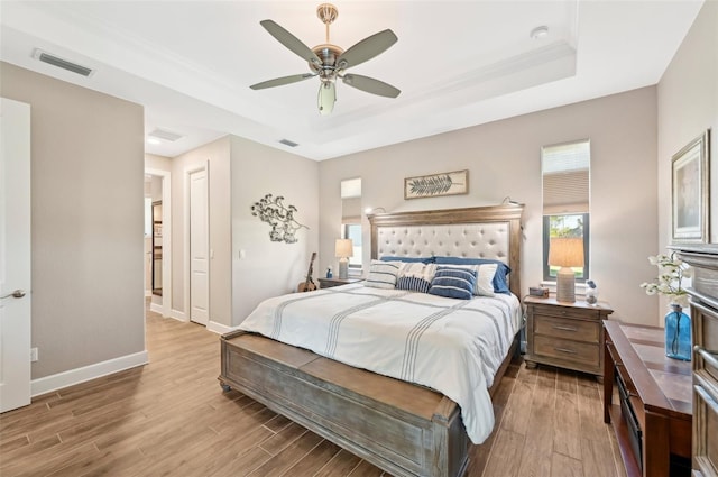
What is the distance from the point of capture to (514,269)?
350 centimetres

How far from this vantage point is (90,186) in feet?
9.46

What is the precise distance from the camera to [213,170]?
4.38 metres

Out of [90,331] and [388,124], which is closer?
[90,331]

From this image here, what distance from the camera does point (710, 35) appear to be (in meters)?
1.79

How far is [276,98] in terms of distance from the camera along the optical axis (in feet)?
11.7

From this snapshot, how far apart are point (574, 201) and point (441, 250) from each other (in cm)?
158

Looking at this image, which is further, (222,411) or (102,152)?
(102,152)

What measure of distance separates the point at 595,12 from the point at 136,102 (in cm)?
410

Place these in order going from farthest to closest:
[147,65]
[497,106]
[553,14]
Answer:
[497,106]
[147,65]
[553,14]

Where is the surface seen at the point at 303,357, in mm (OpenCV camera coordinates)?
(-422, 904, 2252)

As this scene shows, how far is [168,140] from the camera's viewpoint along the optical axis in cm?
434

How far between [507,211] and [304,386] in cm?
294

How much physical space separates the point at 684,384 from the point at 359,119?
3727 mm

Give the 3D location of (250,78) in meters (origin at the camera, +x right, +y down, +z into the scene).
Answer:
(-1.14, -1.69, 3.13)

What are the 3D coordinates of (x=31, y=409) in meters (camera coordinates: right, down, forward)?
(-2.60, 1.35, 2.35)

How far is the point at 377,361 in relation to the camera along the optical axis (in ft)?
6.47

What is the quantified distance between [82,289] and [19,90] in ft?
5.82

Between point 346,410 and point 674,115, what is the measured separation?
3402 millimetres

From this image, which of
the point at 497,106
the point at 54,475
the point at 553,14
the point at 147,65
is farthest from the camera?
the point at 497,106

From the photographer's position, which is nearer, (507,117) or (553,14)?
(553,14)

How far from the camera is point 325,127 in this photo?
14.0 ft

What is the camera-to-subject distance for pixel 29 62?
2.44m
